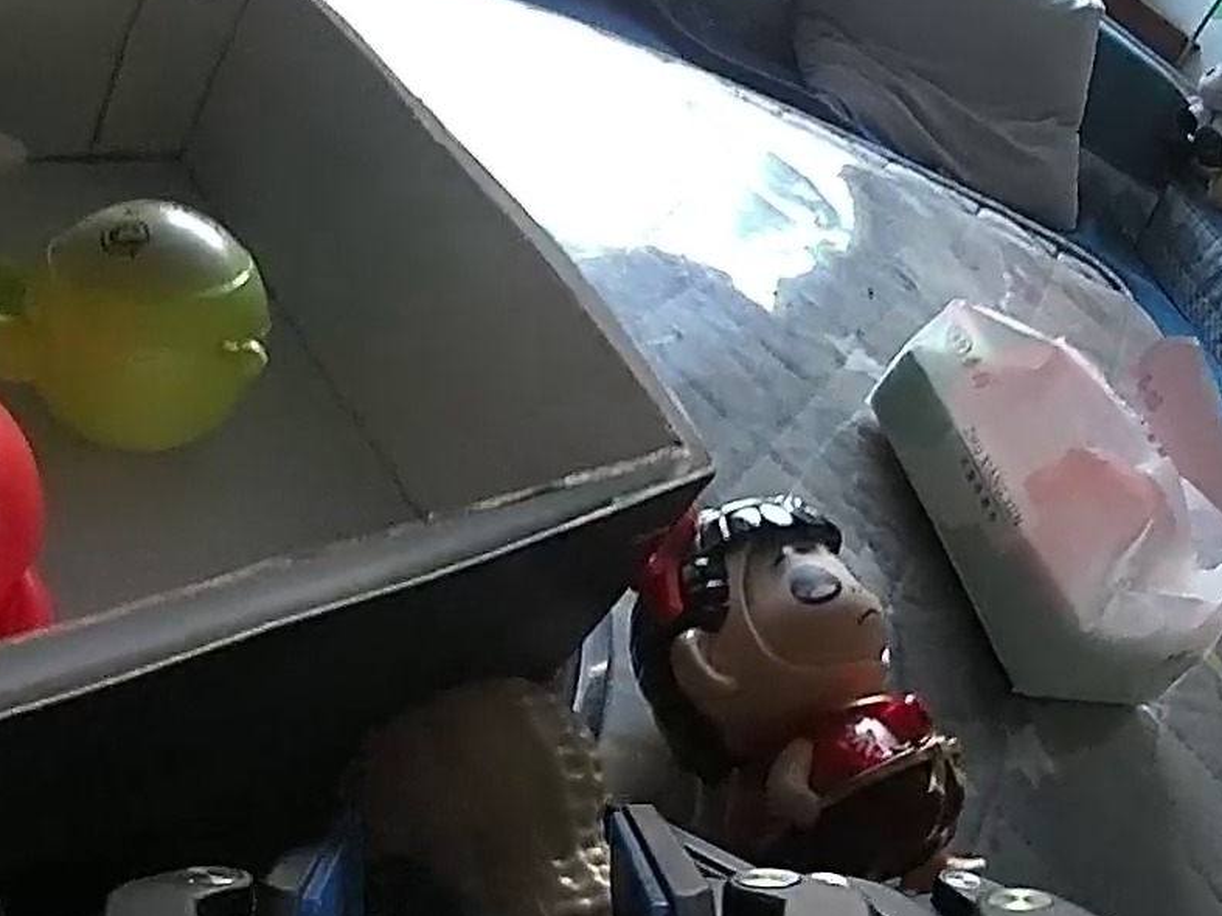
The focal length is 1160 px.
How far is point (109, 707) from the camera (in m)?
0.13
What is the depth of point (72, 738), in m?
0.13
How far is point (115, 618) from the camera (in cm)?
12.8
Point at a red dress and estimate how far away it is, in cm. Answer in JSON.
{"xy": [867, 738], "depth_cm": 21.2}
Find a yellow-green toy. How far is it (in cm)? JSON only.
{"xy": [151, 334], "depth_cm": 19.9}
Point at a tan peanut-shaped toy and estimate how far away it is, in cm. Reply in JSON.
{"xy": [499, 809], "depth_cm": 17.6}
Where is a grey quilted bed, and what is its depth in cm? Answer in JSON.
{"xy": [1180, 826], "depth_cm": 31.6}
